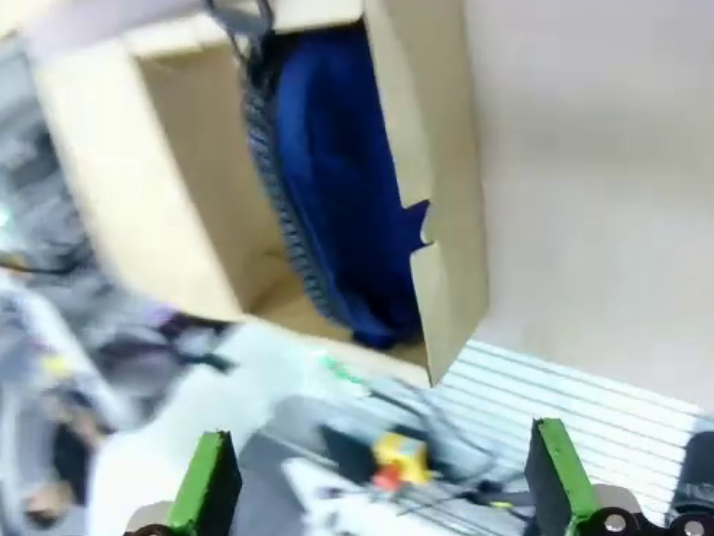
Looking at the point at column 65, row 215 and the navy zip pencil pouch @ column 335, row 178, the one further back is the point at column 65, row 215.
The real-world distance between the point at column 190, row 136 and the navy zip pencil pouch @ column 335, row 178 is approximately 130 millimeters.
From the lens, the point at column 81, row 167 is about 455 millimeters away.
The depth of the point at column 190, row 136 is 354 millimeters.
